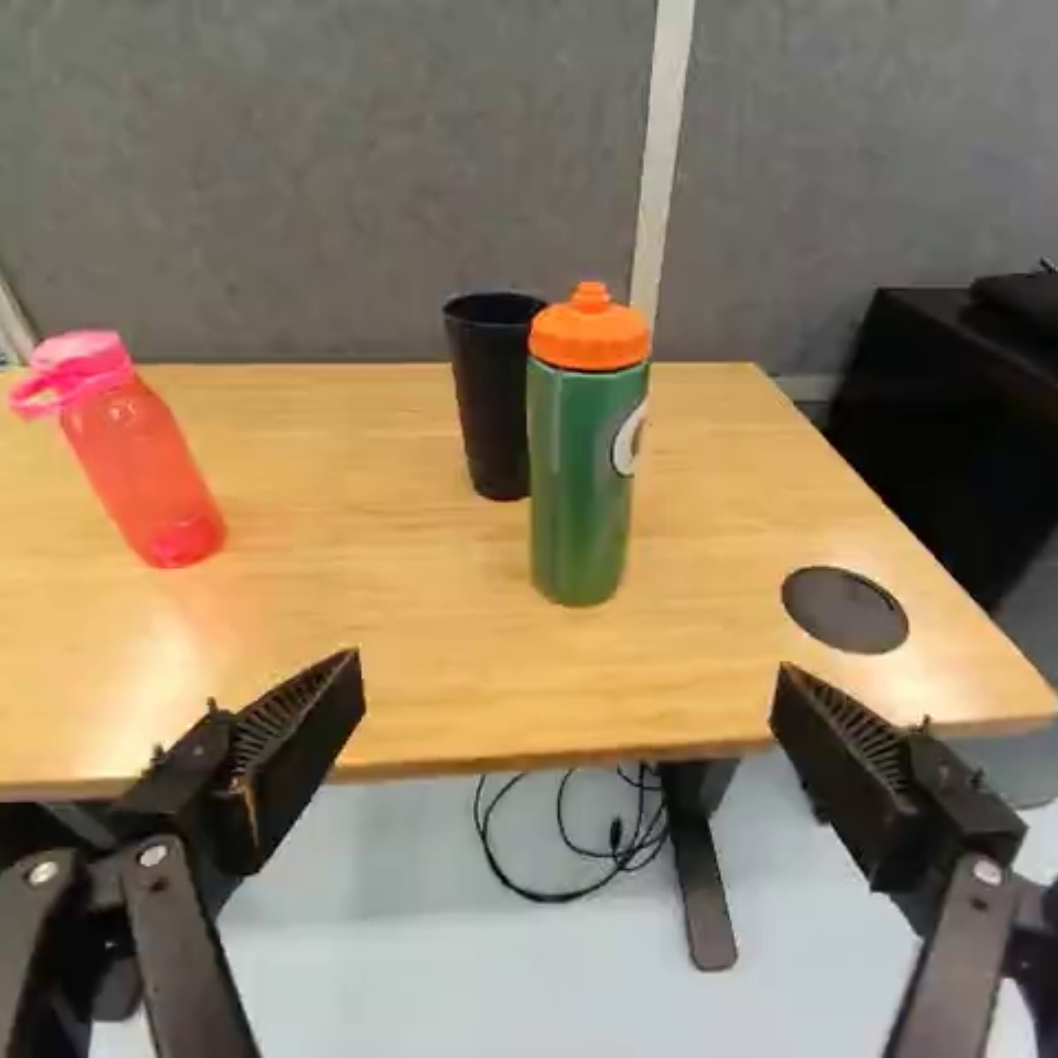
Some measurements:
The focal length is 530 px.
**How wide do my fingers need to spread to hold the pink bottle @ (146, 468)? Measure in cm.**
Just about 7.1 centimeters.

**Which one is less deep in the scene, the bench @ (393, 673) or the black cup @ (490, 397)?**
Should be the bench.

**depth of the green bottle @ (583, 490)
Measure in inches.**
The camera is 12.9 inches from the green bottle @ (583, 490).

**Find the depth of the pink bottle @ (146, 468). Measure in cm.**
That's 36.1 centimeters.

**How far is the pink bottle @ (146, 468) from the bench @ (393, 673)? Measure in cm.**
It's about 22.5 centimeters.

